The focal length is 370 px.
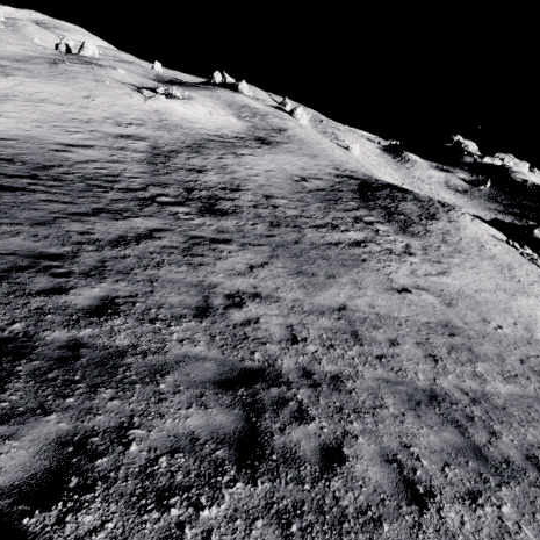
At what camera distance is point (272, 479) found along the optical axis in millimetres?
4054

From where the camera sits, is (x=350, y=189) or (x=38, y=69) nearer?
(x=350, y=189)

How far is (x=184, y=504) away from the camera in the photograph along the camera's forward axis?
3.31m

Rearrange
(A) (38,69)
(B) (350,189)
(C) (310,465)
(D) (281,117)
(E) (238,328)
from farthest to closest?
(D) (281,117), (A) (38,69), (B) (350,189), (E) (238,328), (C) (310,465)

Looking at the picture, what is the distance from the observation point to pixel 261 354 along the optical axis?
23.7 ft

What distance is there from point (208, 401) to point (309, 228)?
1533cm

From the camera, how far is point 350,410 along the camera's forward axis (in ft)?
20.3

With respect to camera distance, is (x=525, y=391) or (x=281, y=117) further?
(x=281, y=117)

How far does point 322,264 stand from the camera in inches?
585

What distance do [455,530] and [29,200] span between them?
14.0 m

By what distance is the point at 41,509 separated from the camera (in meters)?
2.77

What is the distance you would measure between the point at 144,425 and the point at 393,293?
38.4ft

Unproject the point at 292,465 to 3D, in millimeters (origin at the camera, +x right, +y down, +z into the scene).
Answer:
(265, 2382, 4390)

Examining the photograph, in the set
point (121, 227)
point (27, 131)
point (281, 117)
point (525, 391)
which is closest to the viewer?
point (525, 391)

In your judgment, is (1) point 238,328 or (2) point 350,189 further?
(2) point 350,189

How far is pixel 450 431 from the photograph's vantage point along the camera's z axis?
21.6 ft

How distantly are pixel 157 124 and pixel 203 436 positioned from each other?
3410 cm

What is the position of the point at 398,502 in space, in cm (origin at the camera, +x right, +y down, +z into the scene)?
(153, 277, 433)

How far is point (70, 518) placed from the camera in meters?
2.78

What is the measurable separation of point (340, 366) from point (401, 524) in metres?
3.96

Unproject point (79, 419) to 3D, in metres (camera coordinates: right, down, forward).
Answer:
(-2.10, 1.66, 3.88)

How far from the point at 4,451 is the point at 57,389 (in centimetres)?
118

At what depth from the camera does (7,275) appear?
7.00 meters
